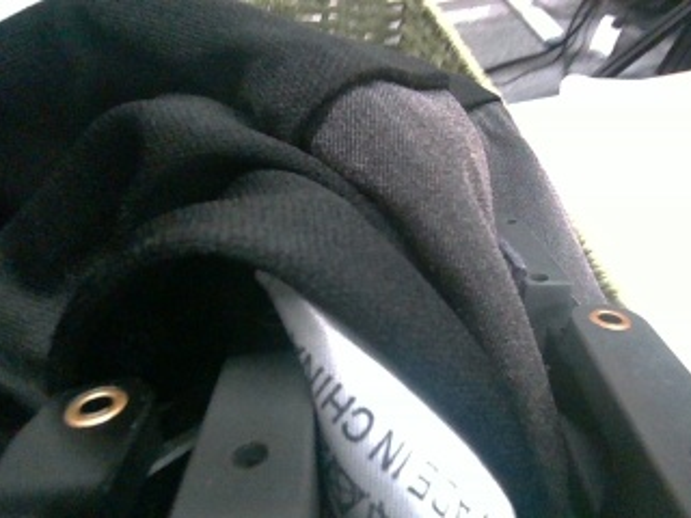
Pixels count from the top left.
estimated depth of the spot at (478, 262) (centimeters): 6.7
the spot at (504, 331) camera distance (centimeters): 6.6
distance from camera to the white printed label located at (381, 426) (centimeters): 5.7
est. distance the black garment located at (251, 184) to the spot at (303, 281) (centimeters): 1.9
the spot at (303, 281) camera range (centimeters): 6.1
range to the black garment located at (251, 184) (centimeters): 7.1
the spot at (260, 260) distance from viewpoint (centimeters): 6.1
